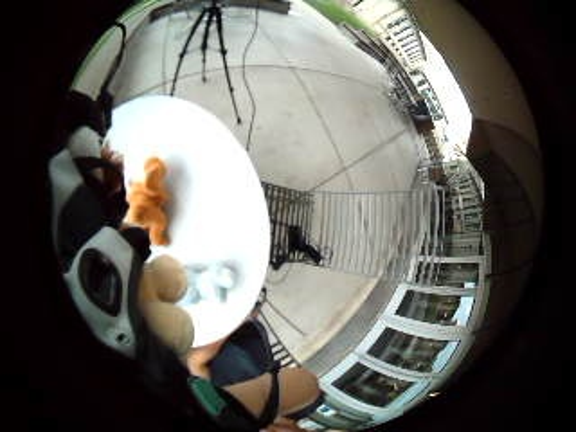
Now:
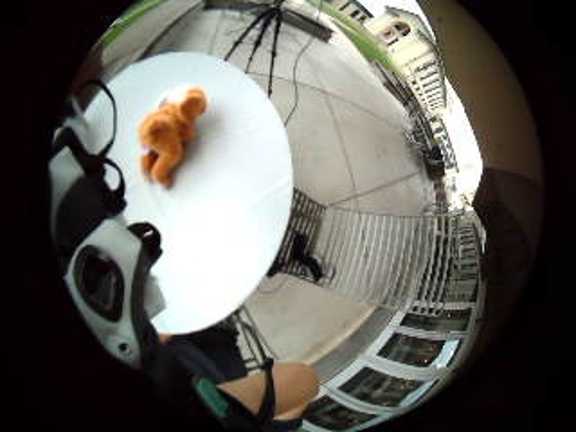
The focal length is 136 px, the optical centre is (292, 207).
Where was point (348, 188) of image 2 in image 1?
[335, 163]
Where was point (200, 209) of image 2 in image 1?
[198, 254]
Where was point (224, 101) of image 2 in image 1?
[180, 148]
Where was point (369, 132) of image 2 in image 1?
[348, 99]
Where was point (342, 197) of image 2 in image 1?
[331, 173]
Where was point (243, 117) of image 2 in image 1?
[203, 159]
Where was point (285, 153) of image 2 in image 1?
[252, 180]
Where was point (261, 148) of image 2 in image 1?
[228, 184]
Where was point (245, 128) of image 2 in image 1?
[208, 170]
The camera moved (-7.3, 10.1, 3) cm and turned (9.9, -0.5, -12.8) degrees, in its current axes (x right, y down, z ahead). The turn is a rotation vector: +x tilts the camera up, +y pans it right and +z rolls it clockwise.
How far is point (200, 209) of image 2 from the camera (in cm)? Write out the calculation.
In image 1: (198, 254)
Lens distortion: too large to triangulate
Estimated depth ≈ 22.6 cm
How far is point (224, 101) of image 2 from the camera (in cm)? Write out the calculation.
In image 1: (180, 148)
Lens distortion: too large to triangulate
Estimated depth ≈ 25.1 cm
